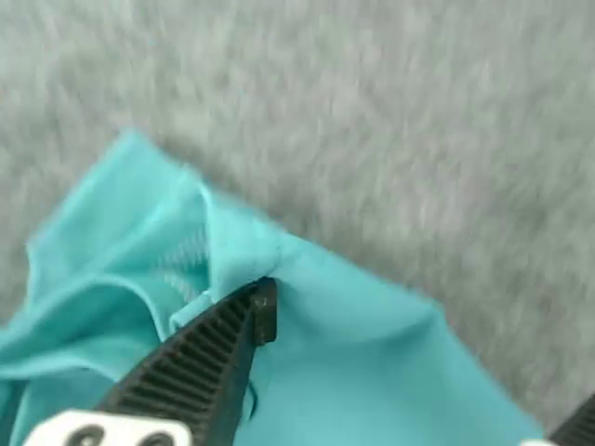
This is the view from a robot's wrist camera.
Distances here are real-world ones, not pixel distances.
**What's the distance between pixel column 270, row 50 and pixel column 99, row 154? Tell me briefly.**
That's roughly 7.3 centimetres.

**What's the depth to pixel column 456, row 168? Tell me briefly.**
It's roughly 16.3 centimetres from the lens.

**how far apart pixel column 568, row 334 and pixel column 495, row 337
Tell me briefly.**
3.0 centimetres

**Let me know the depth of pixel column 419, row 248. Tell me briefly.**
Around 16.2 centimetres.

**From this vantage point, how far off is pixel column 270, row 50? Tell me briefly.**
It's about 15.7 centimetres away.

